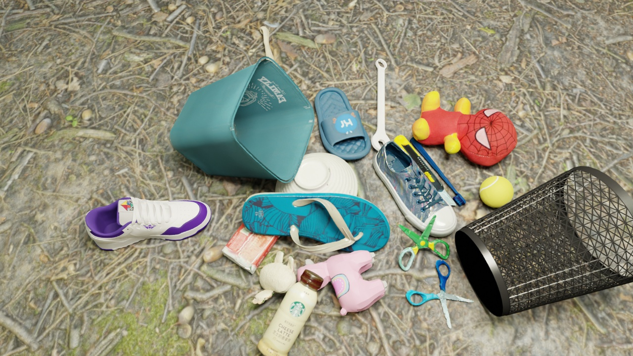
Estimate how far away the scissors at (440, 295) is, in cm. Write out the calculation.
Edge pixels: (411, 290), (450, 328)
Physical size across the view: about 10.5 cm
Size in pixels = sqrt((450 - 411)^2 + (328 - 290)^2) = 54 px
Focal length: about 450 px
Distance = focal length * physical size / size in pixels = 450 * 10.5 / 54 = 87.5 cm
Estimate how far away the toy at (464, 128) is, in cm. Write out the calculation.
Edge pixels: (421, 111), (516, 145)
Physical size across the view: about 22.0 cm
Size in pixels = sqrt((516 - 421)^2 + (145 - 111)^2) = 101 px
Distance = focal length * physical size / size in pixels = 450 * 22.0 / 101 = 98.0 cm
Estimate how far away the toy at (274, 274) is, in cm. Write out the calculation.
Edge pixels: (293, 258), (252, 302)
Physical size across the view: about 11.4 cm
Size in pixels = sqrt((293 - 252)^2 + (302 - 258)^2) = 60 px
Distance = focal length * physical size / size in pixels = 450 * 11.4 / 60 = 85.5 cm
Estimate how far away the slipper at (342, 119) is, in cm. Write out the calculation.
Edge pixels: (324, 88), (355, 160)
Physical size across the view: about 17.8 cm
Size in pixels = sqrt((355 - 324)^2 + (160 - 88)^2) = 78 px
Distance = focal length * physical size / size in pixels = 450 * 17.8 / 78 = 102.7 cm
